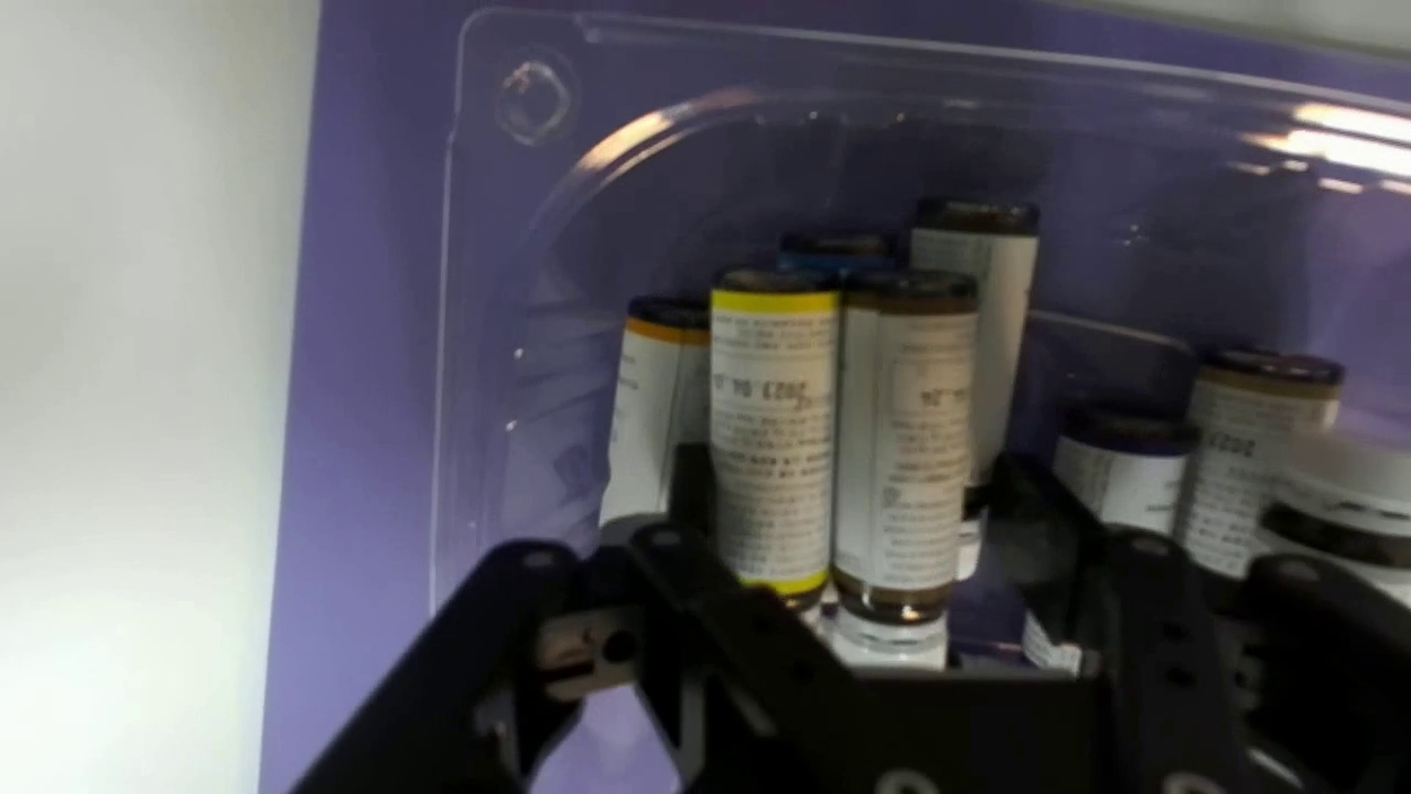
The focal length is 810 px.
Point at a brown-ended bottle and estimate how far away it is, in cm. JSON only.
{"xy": [904, 486], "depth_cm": 14.7}
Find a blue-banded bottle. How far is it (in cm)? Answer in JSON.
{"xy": [833, 263], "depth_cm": 15.8}
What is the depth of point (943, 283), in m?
0.142
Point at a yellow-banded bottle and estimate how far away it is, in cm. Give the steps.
Pixel: (772, 441)
Opposite edges: (710, 436), (834, 440)
Size in the image = √((834 - 710)² + (440 - 436)²) = 124 px
Physical size ≈ 2.3 cm
Distance from the camera = focal length · physical size / size in the image = 810 · 2.3 / 124 = 15.0 cm
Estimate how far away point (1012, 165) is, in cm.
17.1
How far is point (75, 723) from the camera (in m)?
0.245
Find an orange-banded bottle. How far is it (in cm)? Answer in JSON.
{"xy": [650, 419], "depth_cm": 16.8}
